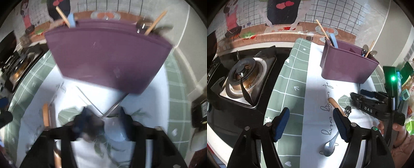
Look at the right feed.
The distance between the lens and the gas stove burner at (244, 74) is 17 centimeters.
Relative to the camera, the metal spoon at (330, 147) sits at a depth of 14 centimeters.
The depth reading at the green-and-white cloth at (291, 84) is 21 centimeters.
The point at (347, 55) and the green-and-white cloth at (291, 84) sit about 16 centimeters from each other.
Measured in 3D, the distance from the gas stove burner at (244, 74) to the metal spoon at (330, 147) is 29 centimeters.
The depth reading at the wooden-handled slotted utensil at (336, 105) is 19 centimeters.
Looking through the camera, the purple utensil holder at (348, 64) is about 19 centimeters away.
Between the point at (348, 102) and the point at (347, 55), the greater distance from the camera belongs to the point at (348, 102).
